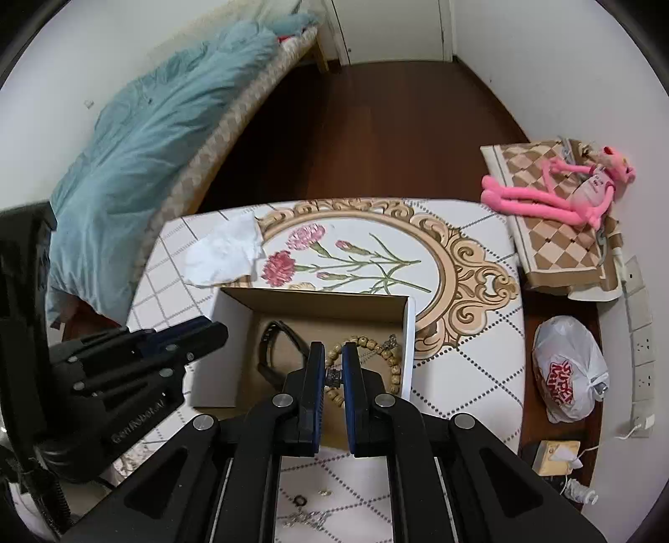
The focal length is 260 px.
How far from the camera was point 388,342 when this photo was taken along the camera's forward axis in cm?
23.4

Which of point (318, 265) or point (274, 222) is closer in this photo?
point (318, 265)

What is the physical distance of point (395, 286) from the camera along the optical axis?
259mm

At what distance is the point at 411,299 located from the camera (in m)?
0.178

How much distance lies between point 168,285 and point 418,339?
0.357 m

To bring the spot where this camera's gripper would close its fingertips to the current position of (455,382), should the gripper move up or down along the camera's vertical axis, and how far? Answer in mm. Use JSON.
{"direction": "down", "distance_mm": 55}

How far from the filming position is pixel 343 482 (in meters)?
0.190

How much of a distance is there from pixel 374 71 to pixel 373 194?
4.431 feet

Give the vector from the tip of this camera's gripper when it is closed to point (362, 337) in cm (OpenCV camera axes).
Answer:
(2.7, 1.3, 10.7)

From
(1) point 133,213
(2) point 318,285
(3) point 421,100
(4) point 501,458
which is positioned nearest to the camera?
(4) point 501,458

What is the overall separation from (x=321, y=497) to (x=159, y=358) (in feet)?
0.660

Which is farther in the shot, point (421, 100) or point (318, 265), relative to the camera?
point (421, 100)

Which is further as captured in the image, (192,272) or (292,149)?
(292,149)

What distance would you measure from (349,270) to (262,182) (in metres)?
0.943

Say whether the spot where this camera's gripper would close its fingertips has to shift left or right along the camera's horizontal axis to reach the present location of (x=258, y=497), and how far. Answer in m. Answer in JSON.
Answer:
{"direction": "left", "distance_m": 0.017}

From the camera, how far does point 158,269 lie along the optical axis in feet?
1.190

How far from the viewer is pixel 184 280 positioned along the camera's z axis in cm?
33.4

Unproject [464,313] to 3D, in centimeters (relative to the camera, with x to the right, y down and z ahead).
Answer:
(13.0, 2.9, 23.0)

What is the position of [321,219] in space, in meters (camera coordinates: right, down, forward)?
(-0.014, -0.082, 0.317)

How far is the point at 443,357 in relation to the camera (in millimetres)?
220

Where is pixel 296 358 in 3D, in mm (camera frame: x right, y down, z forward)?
(-36, 75, 251)

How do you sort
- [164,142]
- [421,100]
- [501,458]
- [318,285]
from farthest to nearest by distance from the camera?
[421,100] → [164,142] → [318,285] → [501,458]

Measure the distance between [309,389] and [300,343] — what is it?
162 mm

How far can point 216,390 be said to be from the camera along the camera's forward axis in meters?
0.217

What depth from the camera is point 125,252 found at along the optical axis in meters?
0.344

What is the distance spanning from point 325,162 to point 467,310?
0.969m

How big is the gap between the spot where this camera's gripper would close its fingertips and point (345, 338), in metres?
0.118
